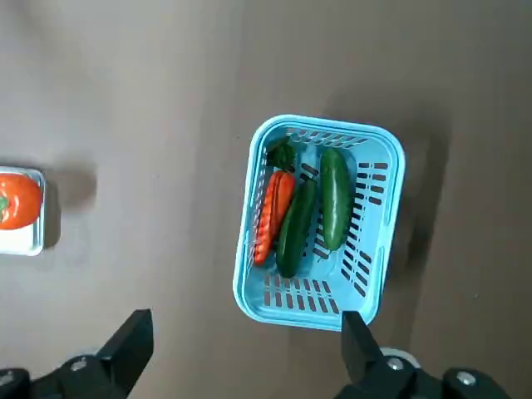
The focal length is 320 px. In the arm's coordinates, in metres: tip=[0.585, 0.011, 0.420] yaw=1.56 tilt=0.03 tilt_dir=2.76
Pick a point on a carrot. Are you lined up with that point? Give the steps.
Carrot: pixel (281, 184)
Spot straight below the gripper: (260, 212)
Error right in the image ≈ 0.035 m
Error up in the image ≈ 0.046 m
Image right, in the arm's axes = (cos(yaw), sin(yaw)) = (cos(1.56), sin(1.56)) = (0.011, 1.000)
Image up, in the arm's axes = (-sin(yaw), cos(yaw)) = (-1.000, 0.011)
Move = error right × image right + error up × image up = 0.035 × (0.011, 1.000) + 0.046 × (-1.000, 0.011) = (-0.046, 0.036) m
Target = tip + move = (0.585, 0.011) + (-0.046, 0.036) = (0.539, 0.047) m
Length of the move = √((-0.046)² + 0.036²) = 0.058 m
Lined up (within 0.02 m)? 0.058 ≥ 0.02, so no
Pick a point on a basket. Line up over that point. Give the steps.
Basket: pixel (338, 282)
Spot straight below the gripper: (260, 212)
Error right in the image ≈ 0.132 m
Error up in the image ≈ -0.120 m
Image right, in the arm's axes = (cos(yaw), sin(yaw)) = (cos(1.56), sin(1.56)) = (0.011, 1.000)
Image up, in the arm's axes = (-sin(yaw), cos(yaw)) = (-1.000, 0.011)
Move = error right × image right + error up × image up = 0.132 × (0.011, 1.000) + (-0.120) × (-1.000, 0.011) = (0.121, 0.131) m
Target = tip + move = (0.585, 0.011) + (0.121, 0.131) = (0.706, 0.142) m
Length of the move = √(0.121² + 0.131²) = 0.178 m
Already lined up (within 0.02 m)? 0.178 ≥ 0.02, so no
